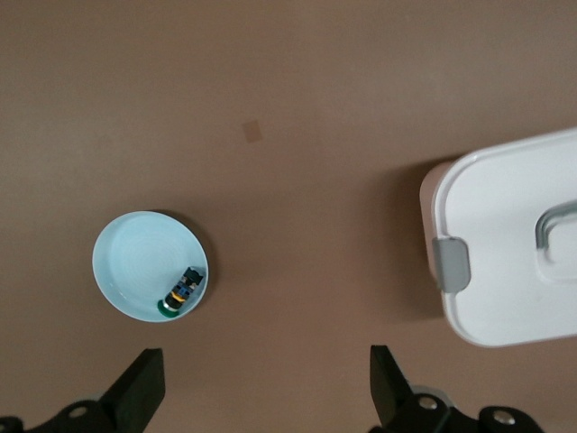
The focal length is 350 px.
Operator: Tell me the distance from the camera to the plate at pixel (145, 250).
a. 91 centimeters
b. 56 centimeters
c. 21 centimeters
d. 34 centimeters
Robot: b. 56 centimeters
Operator: Find the true width of the plate at pixel (145, 250).
a. 10 centimeters
b. 19 centimeters
Robot: b. 19 centimeters
